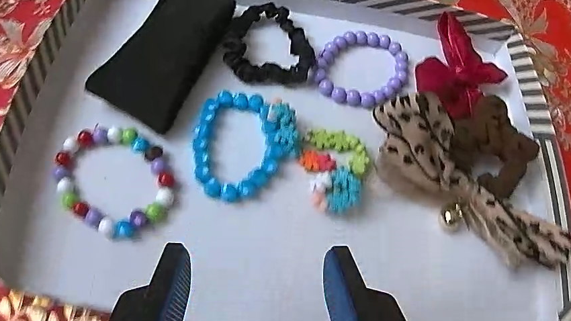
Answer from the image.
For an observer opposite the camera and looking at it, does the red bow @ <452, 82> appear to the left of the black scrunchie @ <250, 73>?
Yes
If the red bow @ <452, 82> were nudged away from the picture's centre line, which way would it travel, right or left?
Right
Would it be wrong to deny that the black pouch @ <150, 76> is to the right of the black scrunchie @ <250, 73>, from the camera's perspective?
No
